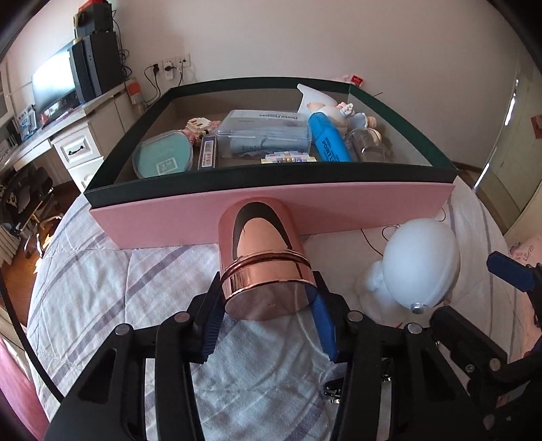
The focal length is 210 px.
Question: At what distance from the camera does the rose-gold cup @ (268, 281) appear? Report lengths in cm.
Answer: 8.4 cm

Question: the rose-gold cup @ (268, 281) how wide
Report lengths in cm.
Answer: 4.0 cm

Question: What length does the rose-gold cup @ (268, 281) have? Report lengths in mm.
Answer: 65 mm

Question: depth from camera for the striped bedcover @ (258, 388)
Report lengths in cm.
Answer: 8.2 cm

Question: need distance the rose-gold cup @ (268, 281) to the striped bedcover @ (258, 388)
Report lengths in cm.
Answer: 6.0 cm

